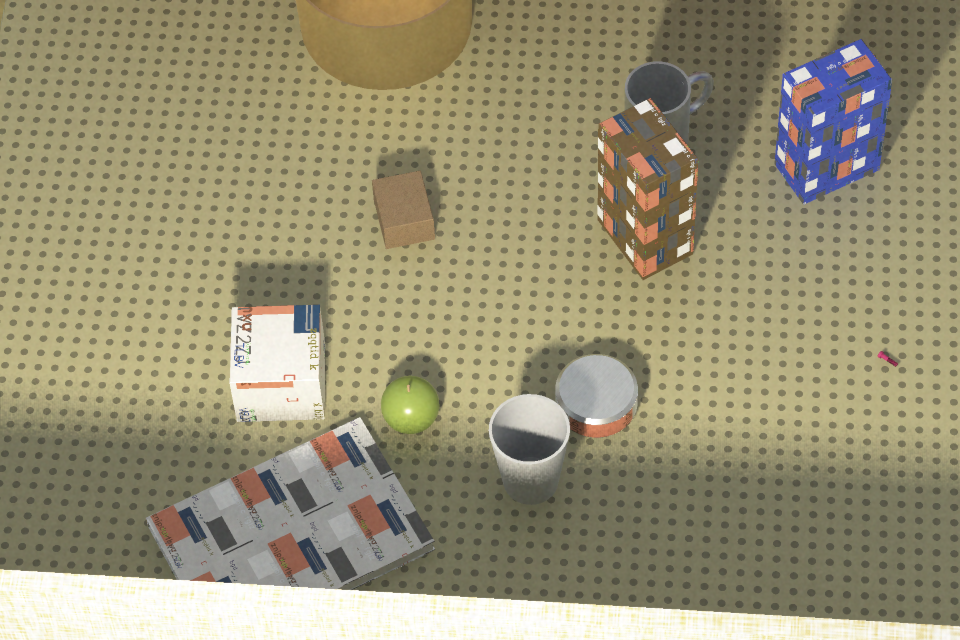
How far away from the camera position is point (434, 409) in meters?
3.083

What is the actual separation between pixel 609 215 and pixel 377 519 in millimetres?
428

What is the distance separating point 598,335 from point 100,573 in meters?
0.577

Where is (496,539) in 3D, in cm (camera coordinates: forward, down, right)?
(304.3, 22.2, 1.7)

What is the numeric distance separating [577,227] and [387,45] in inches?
11.37

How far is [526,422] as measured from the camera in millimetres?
3043

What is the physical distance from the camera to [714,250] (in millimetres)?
3223

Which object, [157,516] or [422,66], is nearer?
[157,516]

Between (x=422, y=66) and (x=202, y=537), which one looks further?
(x=422, y=66)

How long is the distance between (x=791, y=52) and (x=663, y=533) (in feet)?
2.060

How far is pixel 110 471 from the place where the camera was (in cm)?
309.8

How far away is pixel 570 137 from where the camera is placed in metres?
3.308

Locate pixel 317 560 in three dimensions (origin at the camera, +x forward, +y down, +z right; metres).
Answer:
(3.016, 0.241, -0.163)

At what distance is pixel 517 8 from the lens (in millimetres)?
3407

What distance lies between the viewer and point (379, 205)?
321.9 cm

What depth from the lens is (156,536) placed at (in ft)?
9.959
